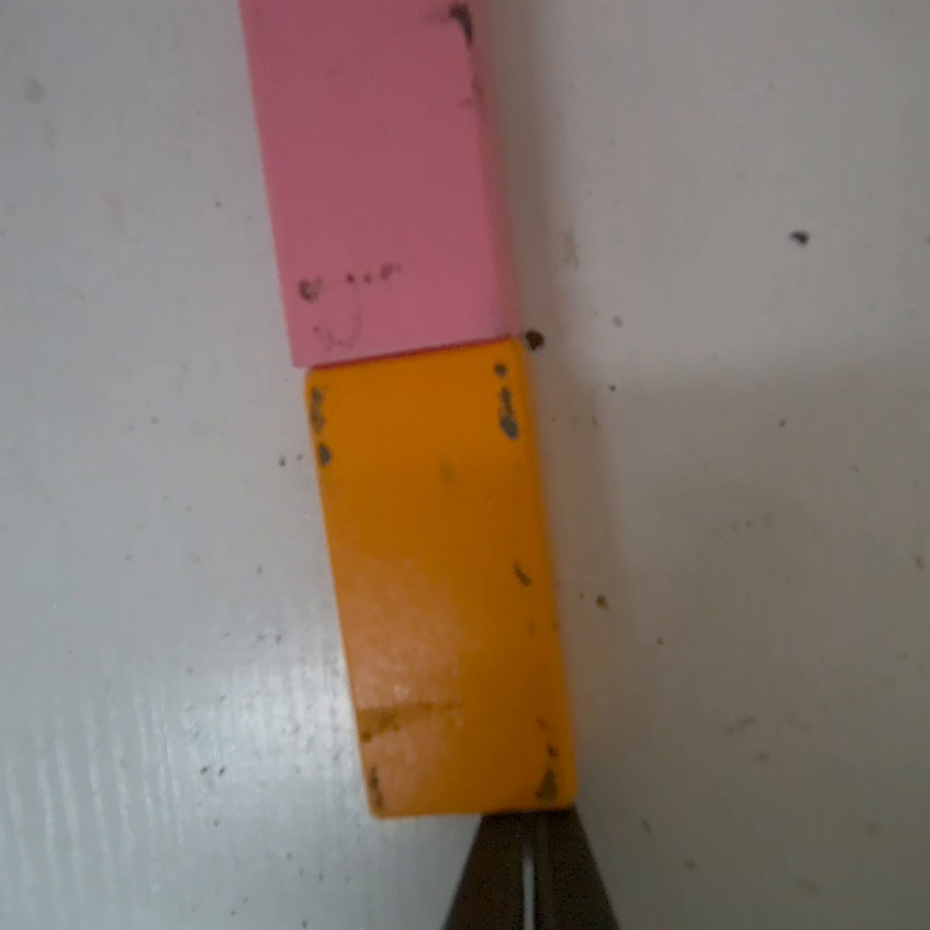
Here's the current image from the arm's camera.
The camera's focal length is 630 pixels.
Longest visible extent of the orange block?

around 5.7 centimeters

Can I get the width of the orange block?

around 2.8 centimeters

